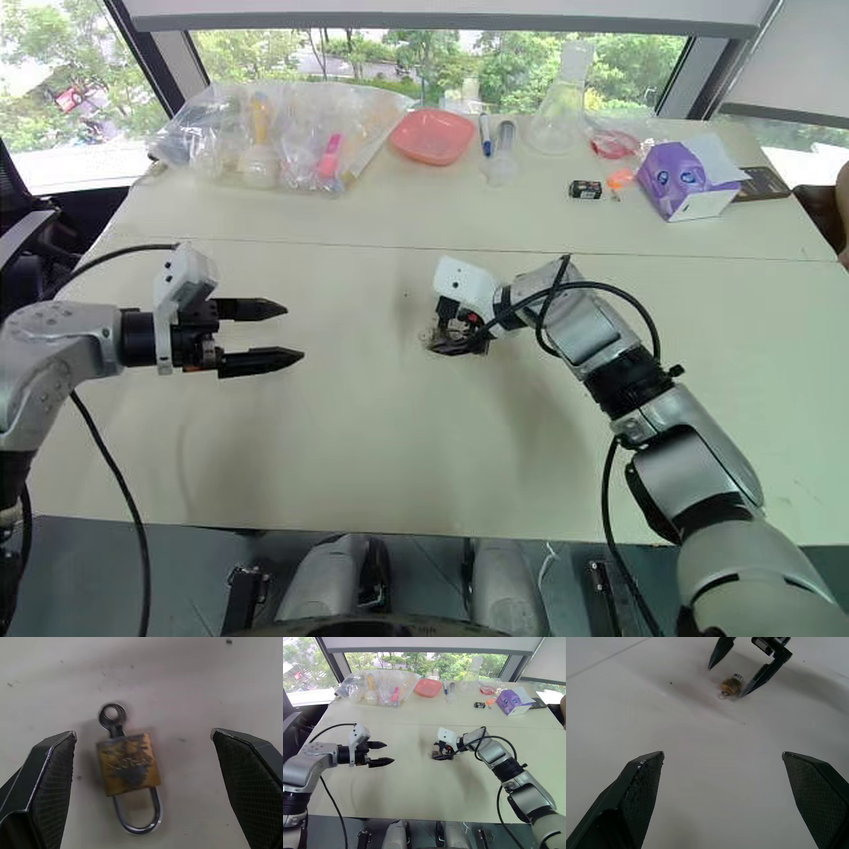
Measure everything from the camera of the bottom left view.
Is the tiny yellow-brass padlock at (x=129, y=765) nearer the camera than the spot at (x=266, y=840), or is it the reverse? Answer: the spot at (x=266, y=840)
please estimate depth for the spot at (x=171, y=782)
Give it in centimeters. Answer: 10.8 centimeters
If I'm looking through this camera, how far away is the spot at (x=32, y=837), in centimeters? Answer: 6.1 centimeters
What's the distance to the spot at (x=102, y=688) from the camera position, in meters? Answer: 0.119 meters
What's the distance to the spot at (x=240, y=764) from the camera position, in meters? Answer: 0.083 meters
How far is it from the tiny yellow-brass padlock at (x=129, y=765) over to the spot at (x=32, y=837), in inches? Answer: 1.9 inches
